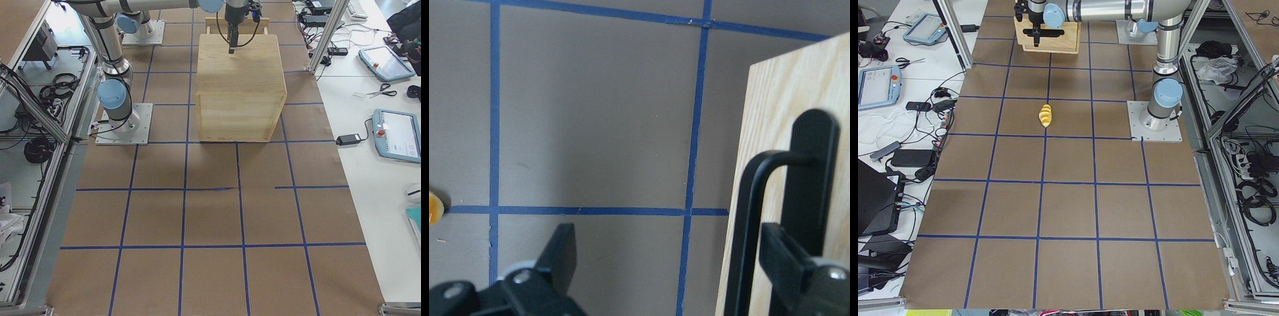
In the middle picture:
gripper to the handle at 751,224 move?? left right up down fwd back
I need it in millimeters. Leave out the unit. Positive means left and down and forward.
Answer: -38, -11, -16
